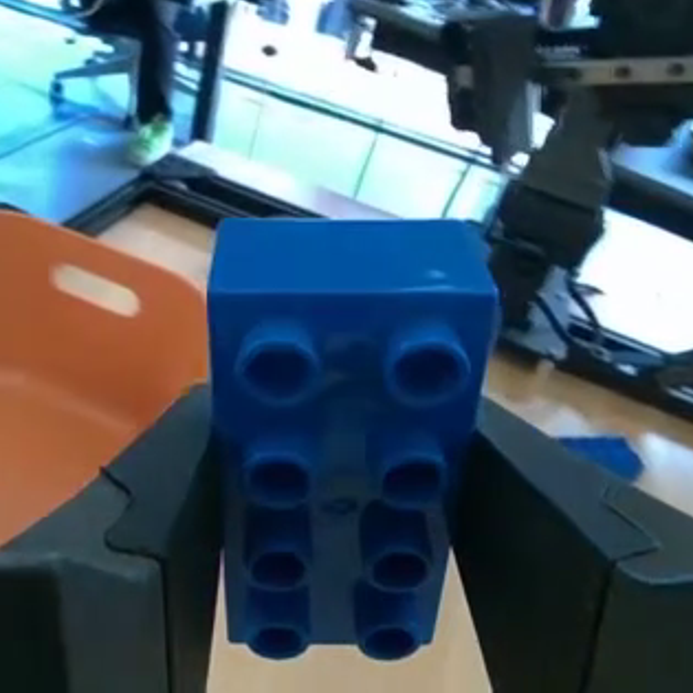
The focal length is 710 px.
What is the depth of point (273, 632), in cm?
10.5
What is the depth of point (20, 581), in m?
0.037
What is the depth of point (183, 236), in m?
0.699
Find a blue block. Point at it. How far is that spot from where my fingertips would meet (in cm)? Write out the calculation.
Where the fingertips would meet: pixel (332, 428), depth: about 11.0 cm
Blue block: pixel (348, 441), depth: about 8.8 cm
Ahead = object depth - fingertip depth = 8.8 - 11.0 = -2.2 cm
Right of the fingertips: about 0.0 cm
Down from the fingertips: about -0.2 cm
Straight-line distance = sqrt(ahead^2 + right^2 + down^2) = sqrt((-2.2)^2 + 0.0^2 + (-0.2)^2) = 2.2 cm
